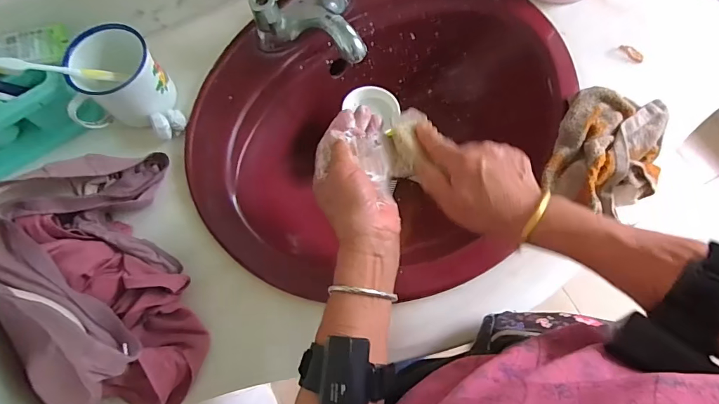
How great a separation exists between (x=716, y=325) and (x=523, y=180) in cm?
16.7

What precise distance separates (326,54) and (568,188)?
366 millimetres

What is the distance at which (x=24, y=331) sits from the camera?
42.4cm

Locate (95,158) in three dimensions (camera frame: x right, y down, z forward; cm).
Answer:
(-30.9, -5.1, 48.5)

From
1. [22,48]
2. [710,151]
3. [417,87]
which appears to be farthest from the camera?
[710,151]

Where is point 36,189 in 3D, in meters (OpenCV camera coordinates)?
(-0.349, -0.013, 0.449)

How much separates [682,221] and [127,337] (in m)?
1.599

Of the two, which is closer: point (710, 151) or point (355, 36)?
point (355, 36)

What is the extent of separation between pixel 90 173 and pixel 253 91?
0.715 ft

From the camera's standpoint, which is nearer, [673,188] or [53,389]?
[53,389]

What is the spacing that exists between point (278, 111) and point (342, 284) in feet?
1.041

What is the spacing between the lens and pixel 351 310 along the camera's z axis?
0.337 m

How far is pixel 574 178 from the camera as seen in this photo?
46.6 cm

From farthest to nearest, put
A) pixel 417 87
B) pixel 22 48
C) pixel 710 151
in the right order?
pixel 710 151 → pixel 417 87 → pixel 22 48

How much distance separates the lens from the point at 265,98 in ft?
1.846

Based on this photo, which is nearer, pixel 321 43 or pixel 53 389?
pixel 53 389

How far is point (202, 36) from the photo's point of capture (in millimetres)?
621

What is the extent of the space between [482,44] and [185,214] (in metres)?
0.475

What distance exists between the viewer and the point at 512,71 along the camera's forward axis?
0.593 meters

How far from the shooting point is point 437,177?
379 millimetres

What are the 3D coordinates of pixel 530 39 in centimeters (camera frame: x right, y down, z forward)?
(23.8, -22.5, 56.6)

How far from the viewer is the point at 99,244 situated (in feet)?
1.472

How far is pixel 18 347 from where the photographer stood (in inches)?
16.55
